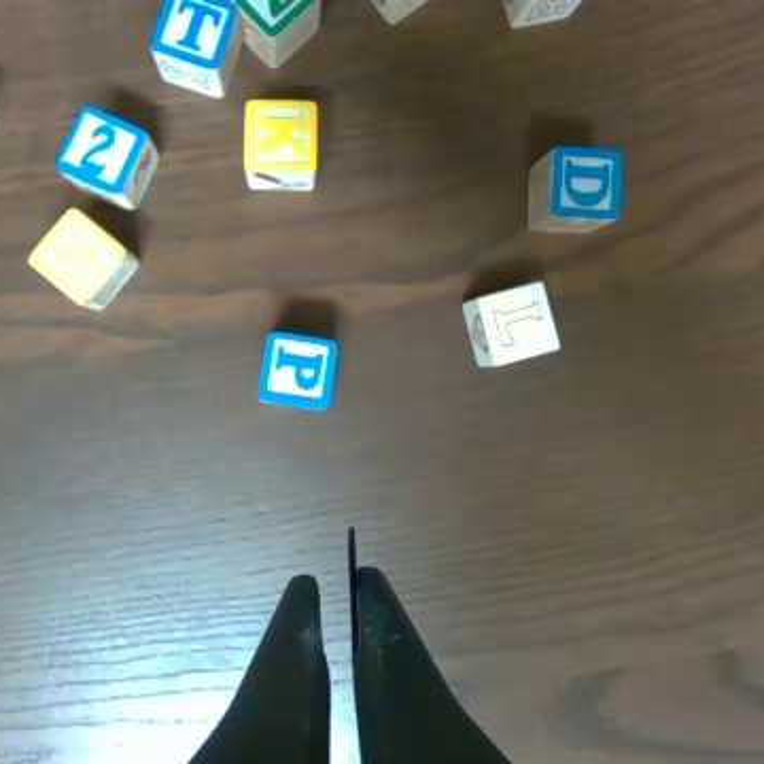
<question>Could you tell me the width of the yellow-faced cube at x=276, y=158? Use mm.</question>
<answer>30 millimeters</answer>
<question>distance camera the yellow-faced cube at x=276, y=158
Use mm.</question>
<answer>289 millimeters</answer>
